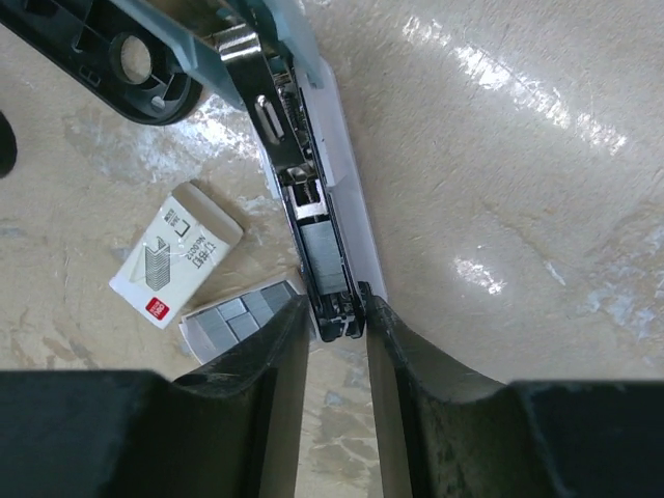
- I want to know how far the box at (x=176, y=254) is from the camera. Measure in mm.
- 158mm.
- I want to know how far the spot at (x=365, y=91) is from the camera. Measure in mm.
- 142mm.
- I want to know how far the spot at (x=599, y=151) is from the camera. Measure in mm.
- 137mm.
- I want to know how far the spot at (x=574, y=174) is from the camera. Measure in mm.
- 141mm.
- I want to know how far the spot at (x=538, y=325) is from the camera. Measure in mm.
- 164mm.
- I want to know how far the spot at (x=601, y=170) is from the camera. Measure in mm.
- 139mm.
